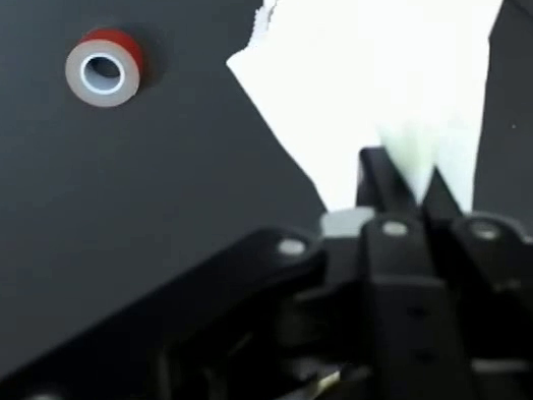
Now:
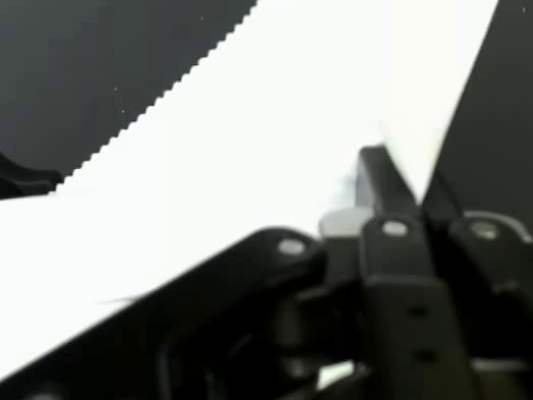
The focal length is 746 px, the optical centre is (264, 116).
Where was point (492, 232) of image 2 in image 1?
on the gripper
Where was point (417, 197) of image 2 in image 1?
on the gripper
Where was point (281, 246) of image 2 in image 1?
on the gripper
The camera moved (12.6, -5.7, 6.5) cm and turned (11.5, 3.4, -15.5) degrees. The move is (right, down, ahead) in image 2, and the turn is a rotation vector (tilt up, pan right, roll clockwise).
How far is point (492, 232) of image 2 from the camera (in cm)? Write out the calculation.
Same point in image 1: it moves with the camera, so can't triangulate
Depth by eye: about 12.8 cm
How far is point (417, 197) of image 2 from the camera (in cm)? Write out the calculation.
Same point in image 1: it moves with the camera, so can't triangulate
Depth by eye: about 14.4 cm
